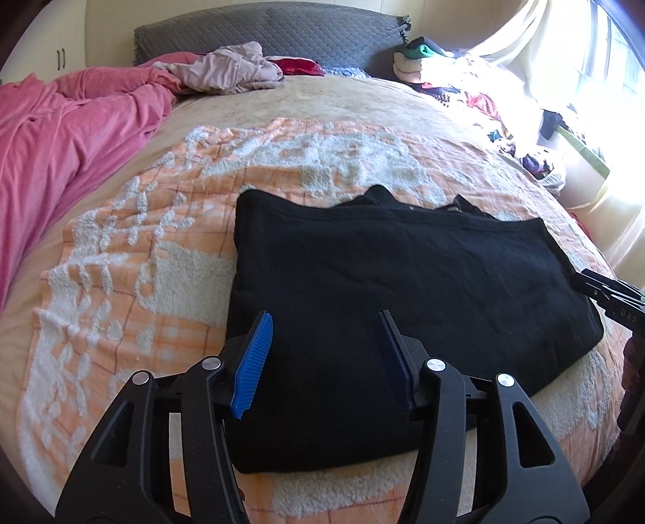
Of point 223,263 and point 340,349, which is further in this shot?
point 223,263

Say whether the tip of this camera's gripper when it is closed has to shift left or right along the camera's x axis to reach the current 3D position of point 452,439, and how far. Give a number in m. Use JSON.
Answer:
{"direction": "right", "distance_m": 0.033}

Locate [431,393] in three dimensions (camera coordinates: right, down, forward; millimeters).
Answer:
(35, 44, 65)

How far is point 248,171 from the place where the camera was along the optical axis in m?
0.281

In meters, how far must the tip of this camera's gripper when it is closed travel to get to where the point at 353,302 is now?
0.043

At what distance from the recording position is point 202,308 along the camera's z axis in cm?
17.7

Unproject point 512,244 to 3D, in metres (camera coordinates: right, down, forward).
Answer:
(0.243, -0.015, 0.247)

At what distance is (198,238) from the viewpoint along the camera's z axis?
8.67 inches

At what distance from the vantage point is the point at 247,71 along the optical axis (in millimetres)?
749

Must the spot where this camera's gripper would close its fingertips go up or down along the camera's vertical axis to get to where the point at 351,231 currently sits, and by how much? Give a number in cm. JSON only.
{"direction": "up", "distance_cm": 5.7}

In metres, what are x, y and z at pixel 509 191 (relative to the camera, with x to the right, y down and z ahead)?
(0.388, -0.136, 0.392)

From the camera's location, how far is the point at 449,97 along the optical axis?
46.19 inches

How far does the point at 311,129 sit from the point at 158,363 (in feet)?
1.524

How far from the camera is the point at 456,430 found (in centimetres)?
4.6

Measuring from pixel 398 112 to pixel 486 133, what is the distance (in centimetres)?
119.3

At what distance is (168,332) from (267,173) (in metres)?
0.214

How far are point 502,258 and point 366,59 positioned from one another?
6.359ft

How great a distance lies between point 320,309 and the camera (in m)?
0.163

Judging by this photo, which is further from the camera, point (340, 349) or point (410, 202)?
point (410, 202)

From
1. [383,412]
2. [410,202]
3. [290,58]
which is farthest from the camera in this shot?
[290,58]

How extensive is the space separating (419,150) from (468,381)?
1.622ft

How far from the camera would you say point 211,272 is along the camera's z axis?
0.199m

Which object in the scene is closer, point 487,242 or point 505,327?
point 505,327

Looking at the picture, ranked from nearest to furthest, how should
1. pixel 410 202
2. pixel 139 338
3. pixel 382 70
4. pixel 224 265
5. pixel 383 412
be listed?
pixel 383 412
pixel 139 338
pixel 224 265
pixel 410 202
pixel 382 70

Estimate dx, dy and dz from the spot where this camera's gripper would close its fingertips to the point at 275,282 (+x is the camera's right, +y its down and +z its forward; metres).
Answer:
(-0.033, -0.017, 0.043)

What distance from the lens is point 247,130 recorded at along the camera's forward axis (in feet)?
1.345

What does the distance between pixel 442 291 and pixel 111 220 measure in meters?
0.350
